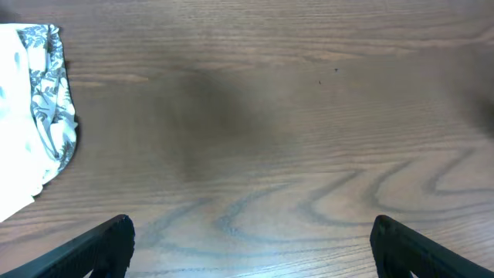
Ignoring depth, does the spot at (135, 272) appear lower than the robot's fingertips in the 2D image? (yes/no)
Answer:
Yes.
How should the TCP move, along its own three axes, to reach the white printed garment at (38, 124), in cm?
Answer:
left: 23.8, down: 3.6, forward: 18.9
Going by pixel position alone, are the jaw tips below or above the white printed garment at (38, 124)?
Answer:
Below.
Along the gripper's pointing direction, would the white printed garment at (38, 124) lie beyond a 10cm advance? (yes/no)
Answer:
Yes.
